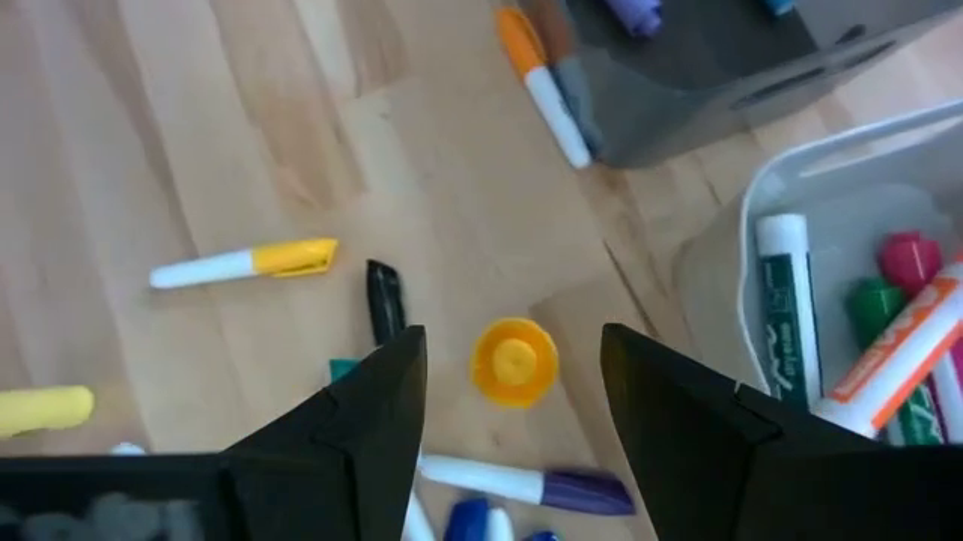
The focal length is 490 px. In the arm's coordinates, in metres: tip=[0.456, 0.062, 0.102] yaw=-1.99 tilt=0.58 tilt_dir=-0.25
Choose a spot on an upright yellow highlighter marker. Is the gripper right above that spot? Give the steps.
Upright yellow highlighter marker: pixel (513, 362)
Going straight down, the gripper lands at: (524, 352)
Gap right in the image ≈ -0.002 m
Gap up in the image ≈ -0.002 m
Image right, in the arm's axes = (cos(yaw), sin(yaw)) = (cos(-1.99), sin(-1.99)) = (-0.407, -0.913)
Image up, in the arm's axes = (-sin(yaw), cos(yaw)) = (0.913, -0.407)
Move = gap right · image right + gap up · image up = -0.002 · (-0.407, -0.913) + (-0.002) · (0.913, -0.407) = (-0.001, 0.003) m
Target = tip + move = (0.456, 0.062) + (-0.001, 0.003) = (0.455, 0.065) m
Length of the move = √((-0.001)² + 0.003²) = 0.003 m
Lined up (within 0.02 m)? 0.003 < 0.02, so yes
